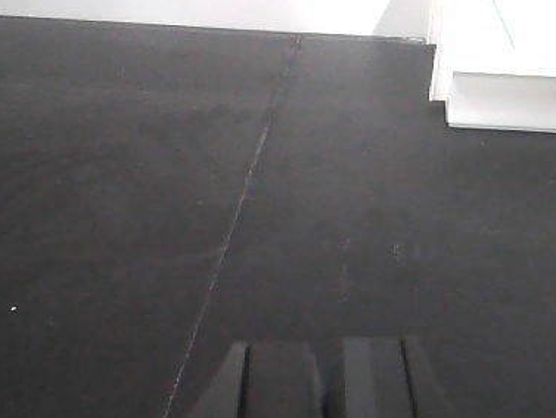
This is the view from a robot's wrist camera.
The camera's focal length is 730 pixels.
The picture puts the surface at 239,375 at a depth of 10 cm.
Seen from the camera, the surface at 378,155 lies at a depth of 51 cm.
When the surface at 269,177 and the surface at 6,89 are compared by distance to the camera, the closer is the surface at 269,177.
